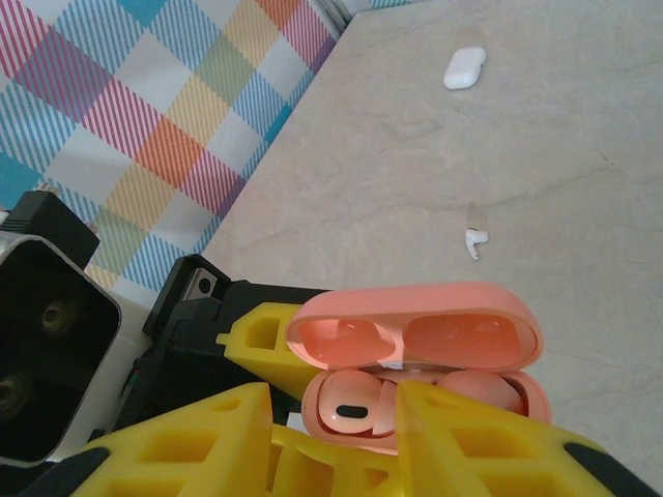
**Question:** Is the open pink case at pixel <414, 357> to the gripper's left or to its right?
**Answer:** right

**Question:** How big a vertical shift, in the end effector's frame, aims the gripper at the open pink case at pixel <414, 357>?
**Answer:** up 6 mm

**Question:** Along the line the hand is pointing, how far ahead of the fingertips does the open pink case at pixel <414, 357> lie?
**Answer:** 8 mm

